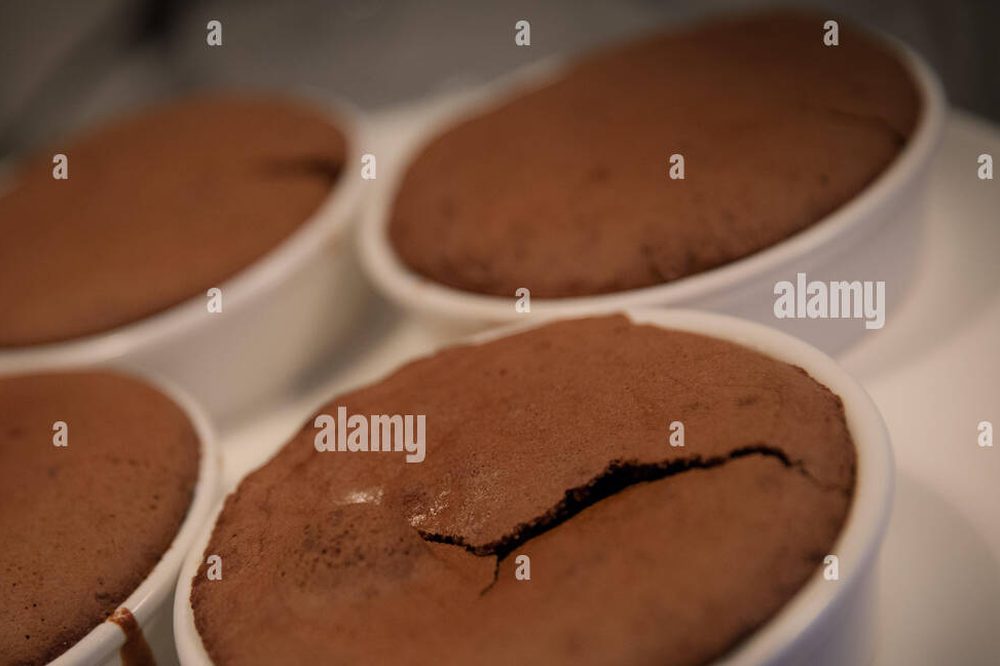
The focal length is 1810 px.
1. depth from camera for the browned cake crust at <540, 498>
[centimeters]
From the look of it, the browned cake crust at <540, 498> is 28.2 cm from the camera.
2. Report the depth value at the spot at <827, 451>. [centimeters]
From the viewpoint of this photo, the spot at <827, 451> is 27.4 cm away.
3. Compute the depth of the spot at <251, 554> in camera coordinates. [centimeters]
The scene depth at the spot at <251, 554> is 29.7 cm.
